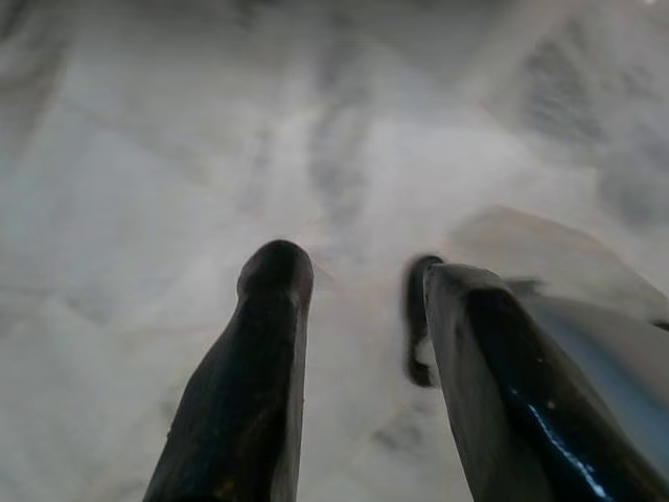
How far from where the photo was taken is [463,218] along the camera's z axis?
62.9 centimetres

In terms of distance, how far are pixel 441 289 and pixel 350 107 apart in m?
0.59

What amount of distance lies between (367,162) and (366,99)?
9.3cm

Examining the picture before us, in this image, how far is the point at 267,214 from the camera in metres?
0.65

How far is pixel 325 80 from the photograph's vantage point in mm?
636

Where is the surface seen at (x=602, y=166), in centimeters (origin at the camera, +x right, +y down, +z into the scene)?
(38.8, -12.1, 62.1)

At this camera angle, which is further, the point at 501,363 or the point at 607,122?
the point at 607,122

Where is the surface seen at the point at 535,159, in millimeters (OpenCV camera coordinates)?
(291, -133, 625)

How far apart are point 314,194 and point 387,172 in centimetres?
11.3

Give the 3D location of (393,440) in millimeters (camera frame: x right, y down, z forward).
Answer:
(85, 289, 643)

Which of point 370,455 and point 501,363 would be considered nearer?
point 501,363

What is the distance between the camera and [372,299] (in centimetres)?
63.9

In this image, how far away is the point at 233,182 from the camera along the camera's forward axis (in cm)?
65.1

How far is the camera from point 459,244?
0.63 m

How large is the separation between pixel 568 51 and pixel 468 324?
70.0cm

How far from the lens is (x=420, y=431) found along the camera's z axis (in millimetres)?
639

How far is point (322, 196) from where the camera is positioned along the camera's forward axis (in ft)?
2.10

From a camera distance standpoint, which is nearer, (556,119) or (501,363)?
(501,363)

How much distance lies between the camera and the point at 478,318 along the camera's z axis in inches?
2.78

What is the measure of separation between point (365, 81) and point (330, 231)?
23.0 cm

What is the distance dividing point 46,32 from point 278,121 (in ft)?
1.86
